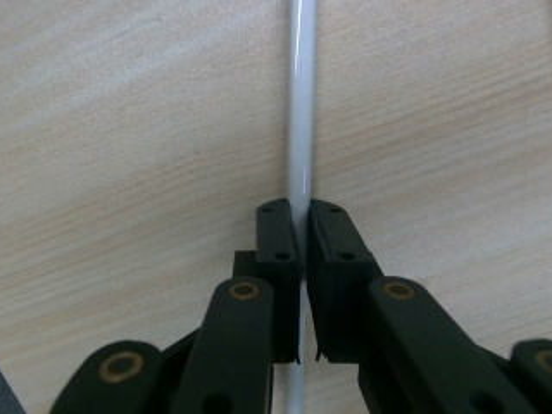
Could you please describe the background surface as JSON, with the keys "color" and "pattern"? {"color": "light beige", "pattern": "wood grain"}
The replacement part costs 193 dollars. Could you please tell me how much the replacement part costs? 193 dollars.
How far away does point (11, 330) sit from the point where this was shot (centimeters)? About 11.5 cm
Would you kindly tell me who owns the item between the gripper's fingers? Sorry, I can't tell from the photo.
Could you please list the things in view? A black gripper, a thin white rod and a wood-grain surface.
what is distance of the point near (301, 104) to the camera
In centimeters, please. About 10.0 cm
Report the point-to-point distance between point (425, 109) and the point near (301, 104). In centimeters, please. About 3.4 cm
